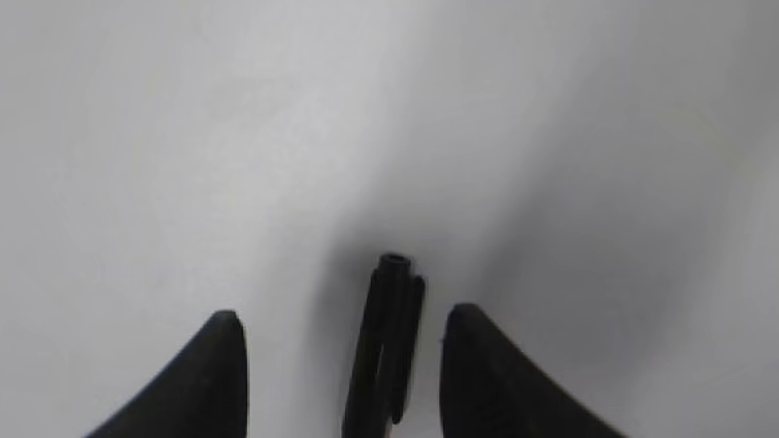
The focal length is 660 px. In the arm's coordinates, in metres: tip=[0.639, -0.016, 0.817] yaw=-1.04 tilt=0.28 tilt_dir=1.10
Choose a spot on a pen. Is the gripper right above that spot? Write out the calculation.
Pen: pixel (376, 392)
Going straight down, the gripper lands at: (364, 300)
Offset right in the picture: about 0.004 m
Offset up in the picture: about -0.023 m
Picture right, in the arm's axes = (cos(yaw), sin(yaw)) = (cos(-1.04), sin(-1.04)) = (0.506, -0.862)
Picture up, in the arm's axes = (-sin(yaw), cos(yaw)) = (0.862, 0.506)
Move = offset right * picture right + offset up * picture up = 0.004 * (0.506, -0.862) + (-0.023) * (0.862, 0.506) = (-0.018, -0.015) m
New position = tip + move = (0.639, -0.016) + (-0.018, -0.015) = (0.621, -0.031) m
Distance to move = sqrt((-0.018)^2 + (-0.015)^2) = 0.023 m
Lined up (within 0.02 m)? 0.023 >= 0.02, so no
